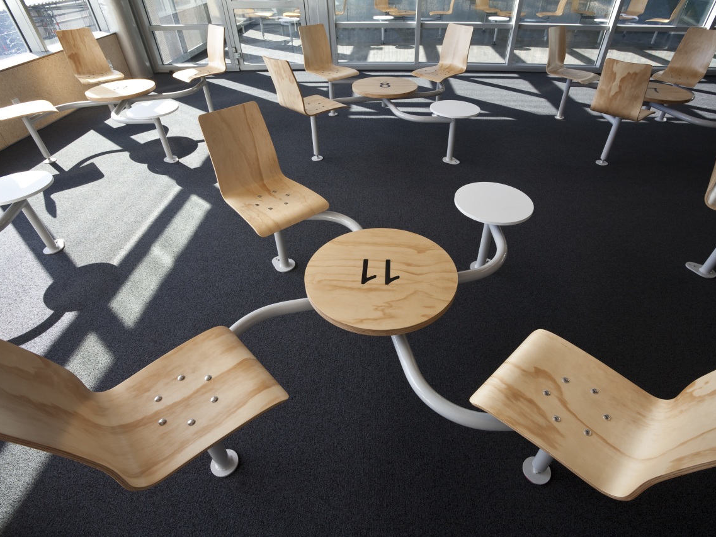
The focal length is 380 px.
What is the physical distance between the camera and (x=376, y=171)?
134 inches

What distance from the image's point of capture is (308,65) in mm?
4299

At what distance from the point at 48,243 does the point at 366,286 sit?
94.9 inches

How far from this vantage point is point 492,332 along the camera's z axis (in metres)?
1.96

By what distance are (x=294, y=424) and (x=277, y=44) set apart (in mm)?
6121

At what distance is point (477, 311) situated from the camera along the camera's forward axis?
207cm

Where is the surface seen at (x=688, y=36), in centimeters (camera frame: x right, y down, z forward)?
(370, -260, 402)

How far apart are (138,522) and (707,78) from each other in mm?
8259

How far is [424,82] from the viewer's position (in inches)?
211

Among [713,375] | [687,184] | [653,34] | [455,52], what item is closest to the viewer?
[713,375]

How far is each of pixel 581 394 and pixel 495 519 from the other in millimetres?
572

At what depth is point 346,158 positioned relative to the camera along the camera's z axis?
3.62 m

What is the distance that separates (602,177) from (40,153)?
5377 millimetres

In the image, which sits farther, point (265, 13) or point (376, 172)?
point (265, 13)

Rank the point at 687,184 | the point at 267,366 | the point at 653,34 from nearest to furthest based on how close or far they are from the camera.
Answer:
the point at 267,366 < the point at 687,184 < the point at 653,34

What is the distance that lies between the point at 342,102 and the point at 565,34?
287cm

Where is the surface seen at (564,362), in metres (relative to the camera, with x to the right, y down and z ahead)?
(0.69, 0.31, 1.22)

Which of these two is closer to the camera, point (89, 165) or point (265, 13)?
point (89, 165)

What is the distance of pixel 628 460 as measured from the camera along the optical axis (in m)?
0.99

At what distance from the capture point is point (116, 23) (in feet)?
17.5

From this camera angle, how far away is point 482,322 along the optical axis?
201 cm

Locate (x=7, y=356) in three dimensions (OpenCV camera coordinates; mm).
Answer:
(-875, 219, 982)

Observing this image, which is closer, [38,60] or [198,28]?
[38,60]
